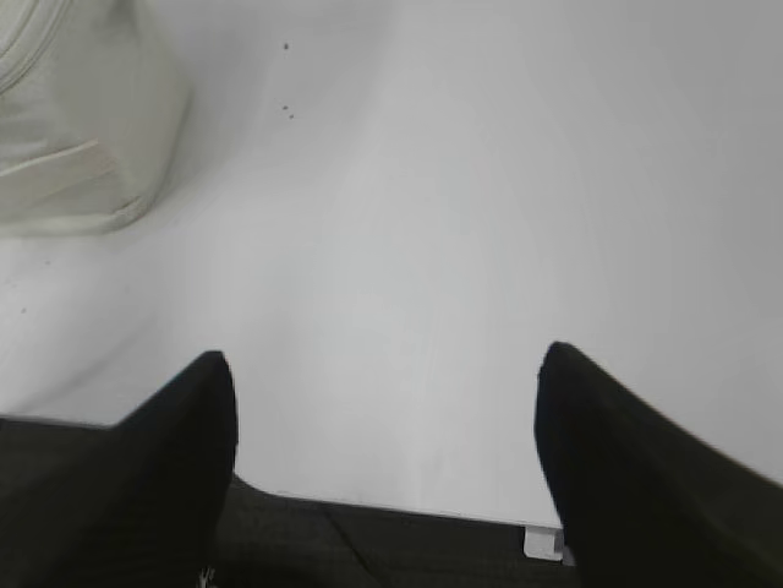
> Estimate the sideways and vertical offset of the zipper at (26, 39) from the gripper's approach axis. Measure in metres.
Move 0.147 m left and 0.057 m up.
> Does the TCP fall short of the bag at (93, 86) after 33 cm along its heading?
No
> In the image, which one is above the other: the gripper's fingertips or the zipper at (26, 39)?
The zipper at (26, 39) appears above the gripper's fingertips in the image.
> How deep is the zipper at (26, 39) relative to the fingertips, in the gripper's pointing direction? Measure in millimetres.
Still 174 mm.
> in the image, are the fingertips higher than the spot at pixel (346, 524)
Yes.
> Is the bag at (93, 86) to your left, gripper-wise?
Yes
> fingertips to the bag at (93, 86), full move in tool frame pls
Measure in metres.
It's 0.141 m left, 0.033 m up and 0.214 m forward in the gripper's frame.
